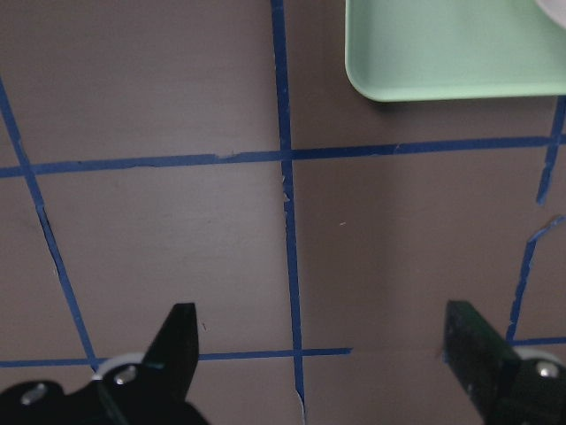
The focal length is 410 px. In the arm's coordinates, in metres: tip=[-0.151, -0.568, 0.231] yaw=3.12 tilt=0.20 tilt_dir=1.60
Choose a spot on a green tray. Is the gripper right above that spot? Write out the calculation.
Green tray: pixel (411, 49)
Spot straight below the gripper: (305, 151)
Error right in the image ≈ 0.087 m
Error up in the image ≈ 0.085 m
Image right, in the arm's axes = (cos(yaw), sin(yaw)) = (cos(3.12), sin(3.12)) = (-1.000, 0.022)
Image up, in the arm's axes = (-sin(yaw), cos(yaw)) = (-0.022, -1.000)
Move = error right × image right + error up × image up = 0.087 × (-1.000, 0.022) + 0.085 × (-0.022, -1.000) = (-0.089, -0.083) m
Goal = tip + move = (-0.151, -0.568) + (-0.089, -0.083) = (-0.240, -0.651) m
Length of the move = √((-0.089)² + (-0.083)²) = 0.122 m
Lined up (within 0.02 m)? 0.122 ≥ 0.02, so no
